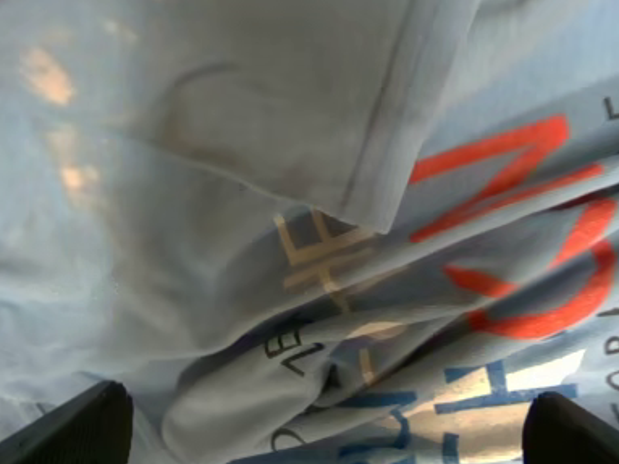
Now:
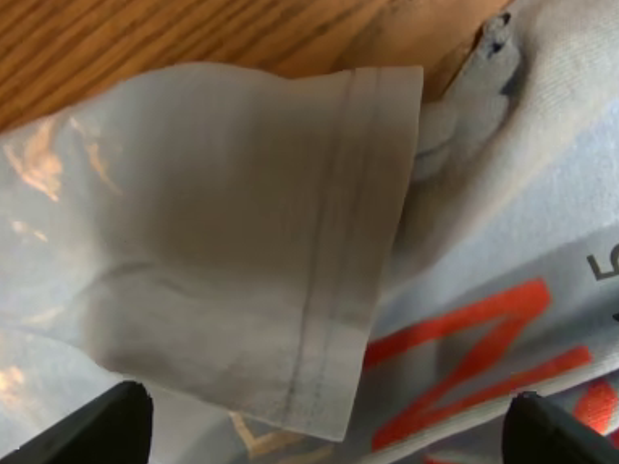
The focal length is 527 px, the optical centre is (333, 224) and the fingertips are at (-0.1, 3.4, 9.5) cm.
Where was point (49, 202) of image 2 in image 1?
[149, 1]
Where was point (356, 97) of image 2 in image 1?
out of view
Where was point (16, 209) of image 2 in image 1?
[115, 7]
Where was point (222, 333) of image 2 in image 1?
[291, 133]
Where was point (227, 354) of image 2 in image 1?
[294, 152]
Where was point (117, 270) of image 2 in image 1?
[199, 72]
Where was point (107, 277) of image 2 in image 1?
[190, 79]
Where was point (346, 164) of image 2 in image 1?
out of view
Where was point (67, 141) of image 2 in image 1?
out of view
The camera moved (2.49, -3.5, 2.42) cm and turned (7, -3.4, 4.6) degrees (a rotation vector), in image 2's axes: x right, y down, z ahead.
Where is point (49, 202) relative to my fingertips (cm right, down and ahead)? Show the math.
Match in image 1: (149, 1)
Lens distortion: small
Corrected for the turn = (149, 1) rotated by (-7, 3.4, -4.6) degrees = (176, 90)
Shift in x = 176 − 49 = 127 px
Pixels from centre = 176 − 333 = -157 px
Depth = (focal length × move right − pixels from centre × move ahead) / shift = (527 × 2.49 − (-157) × 2.42) / 127 = (1312.23 − (-379.94)) / 127 = 1692.17 / 127 = 13.3 cm
Right of the camera = (x − centre x) × depth / focal length = (49 − 333) × 13.3 / 527 = -7.2 cm
Down from the camera = (y − centre y) × depth / focal length = (202 − 224) × 13.3 / 527 = -0.6 cm
From the fingertips = (right, down, depth) − fingertips = (-7.2, -0.6, 13.3) − (-0.1, 3.4, 9.5) = (-7.1, -4.0, 3.8) cm
Is that point where the fingertips would close? no
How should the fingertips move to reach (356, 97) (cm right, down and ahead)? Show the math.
Match in image 1: out of view, so can't triangulate
Depth ≈ 11.7 cm
Right of the camera = (x − centre x) × depth / focal length = (356 − 333) × 11.7 / 527 = 0.5 cm
Down from the camera = (y − centre y) × depth / focal length = (97 − 224) × 11.7 / 527 = -2.8 cm
From the fingertips = (right, down, depth) − fingertips = (0.5, -2.8, 11.7) − (-0.1, 3.4, 9.5) = (0.6, -6.2, 2.2) cm
Is that point where the fingertips would close? no
